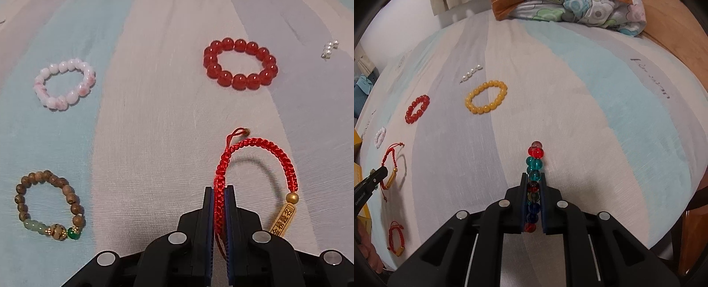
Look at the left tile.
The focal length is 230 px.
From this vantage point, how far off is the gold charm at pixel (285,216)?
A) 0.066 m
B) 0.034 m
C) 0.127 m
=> C)
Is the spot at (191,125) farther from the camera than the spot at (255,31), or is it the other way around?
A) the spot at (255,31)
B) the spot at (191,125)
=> A)
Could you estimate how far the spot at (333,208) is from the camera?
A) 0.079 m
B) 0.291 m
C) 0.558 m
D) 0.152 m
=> D)
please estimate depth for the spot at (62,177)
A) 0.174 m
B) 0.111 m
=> A)
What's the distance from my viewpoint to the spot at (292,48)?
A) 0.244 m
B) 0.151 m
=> A)
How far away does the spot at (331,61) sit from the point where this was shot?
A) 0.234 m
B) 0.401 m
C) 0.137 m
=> A)
